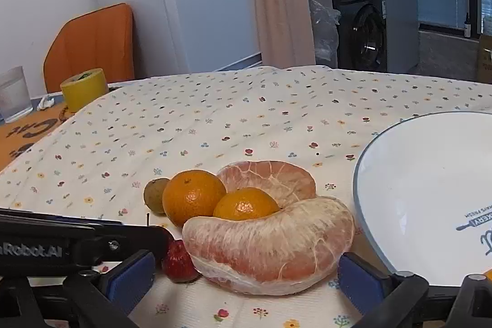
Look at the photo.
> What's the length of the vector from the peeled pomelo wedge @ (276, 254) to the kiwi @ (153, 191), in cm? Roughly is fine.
They're about 11 cm apart.
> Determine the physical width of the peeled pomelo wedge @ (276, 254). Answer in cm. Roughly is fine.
I'd put it at 4 cm.
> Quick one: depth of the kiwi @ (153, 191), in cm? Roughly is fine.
The depth is 23 cm.
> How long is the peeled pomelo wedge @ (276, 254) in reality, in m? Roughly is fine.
It's about 0.08 m long.
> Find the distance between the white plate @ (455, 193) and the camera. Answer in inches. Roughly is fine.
I'd estimate 8 in.
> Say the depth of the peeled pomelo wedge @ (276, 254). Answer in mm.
About 161 mm.
